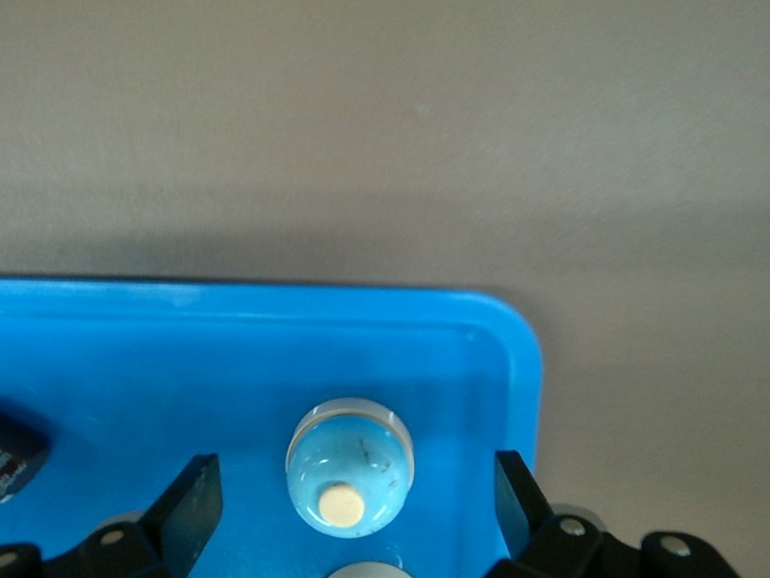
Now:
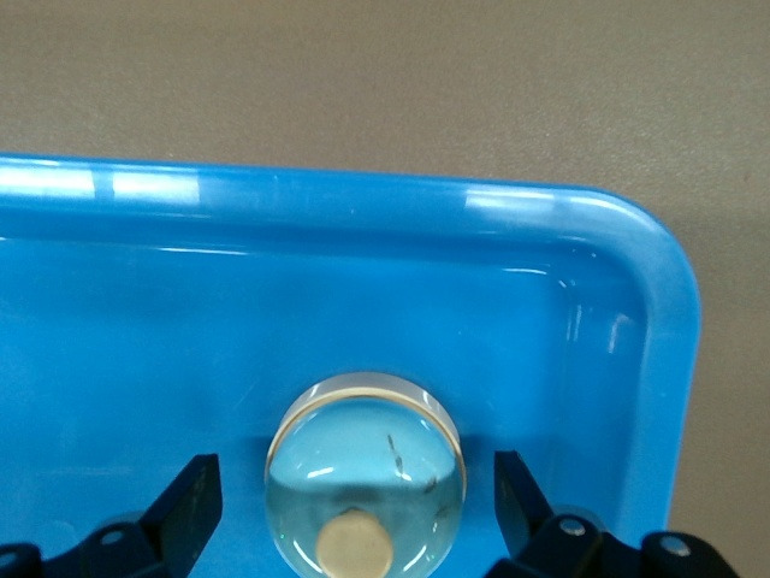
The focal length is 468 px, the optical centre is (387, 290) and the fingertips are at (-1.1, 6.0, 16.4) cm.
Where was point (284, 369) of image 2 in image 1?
[296, 395]
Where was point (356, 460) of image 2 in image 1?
[341, 454]
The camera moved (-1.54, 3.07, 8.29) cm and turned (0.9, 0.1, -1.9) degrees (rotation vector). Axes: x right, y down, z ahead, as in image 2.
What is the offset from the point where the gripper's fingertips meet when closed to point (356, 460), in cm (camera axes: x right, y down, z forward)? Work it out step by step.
In image 1: (341, 454)
Lens distortion: small
With the camera's turn undone = (341, 454) rotated by (-0.9, -0.1, 1.9) degrees = (334, 461)
Shift in x = 334 - 356 = -22 px
Pixels from centre = 334 - 387 = -53 px
Depth = (focal length · move right - pixels from centre · move ahead) / shift = (468 · (-1.54) - (-53) · 8.29) / (-22) = (-720.72 - (-439.37)) / (-22) = -281.35 / (-22) = 12.8 cm
Right of the camera = (x - centre x) · depth / focal length = (356 - 387) · 12.8 / 468 = -0.8 cm
Down from the camera = (y - centre y) · depth / focal length = (460 - 290) · 12.8 / 468 = 4.6 cm
Offset = (right, down, depth) - fingertips = (-0.8, 4.6, 12.8) - (-1.1, 6.0, 16.4) = (0.3, -1.4, -3.6) cm
Between the fingers? maybe
